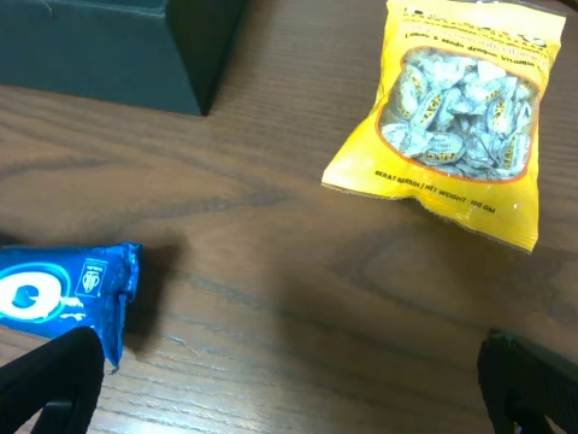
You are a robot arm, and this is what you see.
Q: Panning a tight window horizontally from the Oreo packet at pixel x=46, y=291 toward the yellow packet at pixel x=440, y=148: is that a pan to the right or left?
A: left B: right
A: B
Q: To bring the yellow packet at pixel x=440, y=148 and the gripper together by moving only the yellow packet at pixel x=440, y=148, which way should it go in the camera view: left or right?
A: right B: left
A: B
